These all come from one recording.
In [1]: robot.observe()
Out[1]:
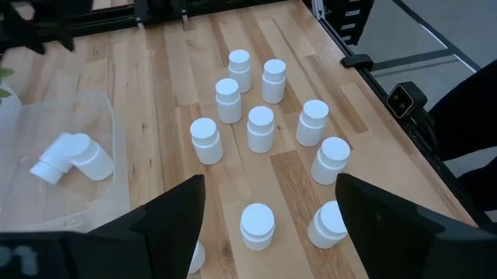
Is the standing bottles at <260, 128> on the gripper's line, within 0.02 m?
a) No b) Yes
a
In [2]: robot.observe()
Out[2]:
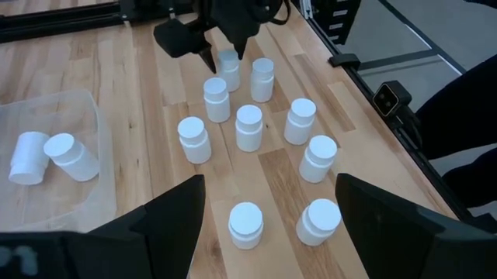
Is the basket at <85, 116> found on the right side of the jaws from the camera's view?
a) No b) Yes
a
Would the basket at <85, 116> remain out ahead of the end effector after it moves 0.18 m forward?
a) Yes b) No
a
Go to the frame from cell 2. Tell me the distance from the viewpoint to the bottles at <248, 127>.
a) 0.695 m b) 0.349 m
b
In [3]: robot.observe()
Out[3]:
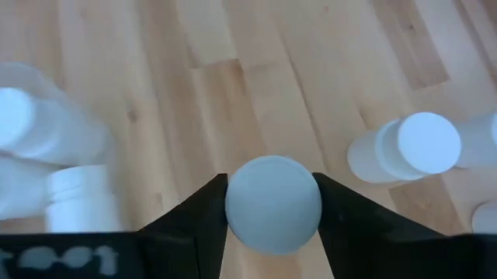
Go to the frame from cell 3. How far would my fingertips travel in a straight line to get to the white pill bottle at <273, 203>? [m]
0.019 m
